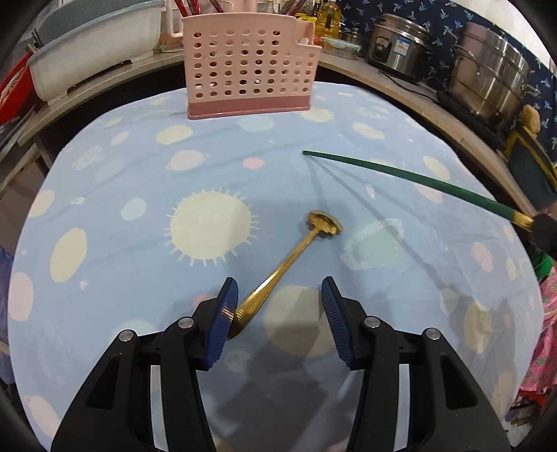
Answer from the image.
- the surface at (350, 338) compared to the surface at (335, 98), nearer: the surface at (350, 338)
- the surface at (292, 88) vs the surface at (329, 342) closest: the surface at (329, 342)
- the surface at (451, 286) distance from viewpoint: 13.5 cm
